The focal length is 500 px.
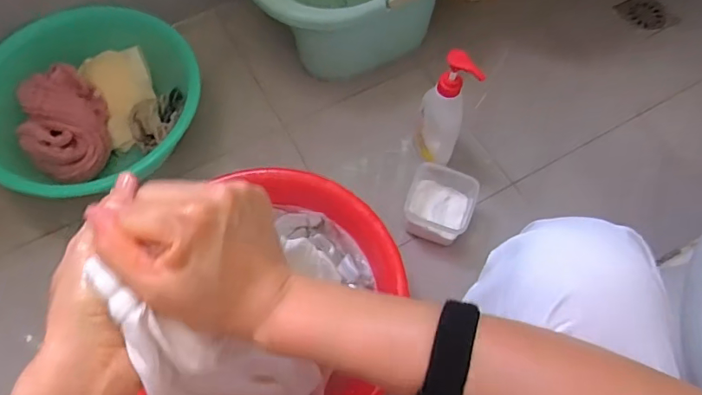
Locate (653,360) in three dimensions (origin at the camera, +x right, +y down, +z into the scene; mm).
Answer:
(181, 98, 300)

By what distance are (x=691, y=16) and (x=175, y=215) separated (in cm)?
131.4

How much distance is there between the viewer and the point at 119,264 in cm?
28.2

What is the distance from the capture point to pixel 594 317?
0.309 metres

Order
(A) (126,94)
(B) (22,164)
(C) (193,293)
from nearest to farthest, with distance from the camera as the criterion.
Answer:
(C) (193,293)
(B) (22,164)
(A) (126,94)

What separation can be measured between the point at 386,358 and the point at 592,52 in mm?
932

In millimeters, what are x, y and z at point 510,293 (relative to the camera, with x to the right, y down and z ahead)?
(111, 66, 347)

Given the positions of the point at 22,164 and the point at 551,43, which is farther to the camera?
the point at 551,43

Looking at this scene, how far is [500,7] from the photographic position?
3.379 ft

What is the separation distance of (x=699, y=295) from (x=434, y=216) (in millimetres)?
409

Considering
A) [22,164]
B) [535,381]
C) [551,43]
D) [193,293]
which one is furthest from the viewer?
[551,43]

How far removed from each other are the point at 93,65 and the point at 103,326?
0.763 metres

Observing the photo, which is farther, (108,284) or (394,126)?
(394,126)

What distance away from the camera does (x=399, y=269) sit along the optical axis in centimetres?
68.7

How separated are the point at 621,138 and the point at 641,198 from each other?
0.118 metres

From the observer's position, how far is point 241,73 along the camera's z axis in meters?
0.938

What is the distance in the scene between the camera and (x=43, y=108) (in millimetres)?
838

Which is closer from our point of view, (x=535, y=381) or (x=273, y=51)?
(x=535, y=381)

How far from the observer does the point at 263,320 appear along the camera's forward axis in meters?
0.303

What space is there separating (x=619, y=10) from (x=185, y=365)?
3.627 ft

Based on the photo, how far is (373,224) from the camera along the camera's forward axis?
0.716 metres

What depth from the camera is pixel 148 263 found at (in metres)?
0.284

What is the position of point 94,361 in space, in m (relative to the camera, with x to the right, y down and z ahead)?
(-0.138, 0.089, 0.275)
